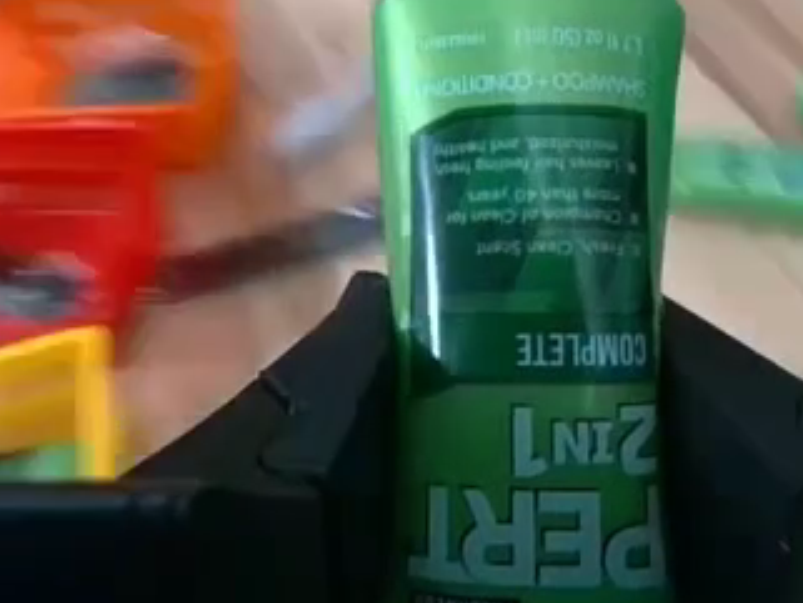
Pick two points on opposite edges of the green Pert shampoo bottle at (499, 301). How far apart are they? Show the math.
True size: about 2.9 cm
Edge pixels: (391, 301), (659, 301)
Size in pixels = 659 - 391 = 268 px
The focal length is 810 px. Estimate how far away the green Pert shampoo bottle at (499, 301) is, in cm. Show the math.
Distance from the camera = focal length * true size / size in pixels = 810 * 2.9 / 268 = 8.8 cm
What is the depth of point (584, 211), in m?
0.084
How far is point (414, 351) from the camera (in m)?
0.086
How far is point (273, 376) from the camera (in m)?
0.077
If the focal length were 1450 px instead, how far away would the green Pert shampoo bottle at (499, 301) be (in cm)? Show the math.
Distance from the camera = focal length * true size / size in pixels = 1450 * 2.9 / 268 = 15.7 cm
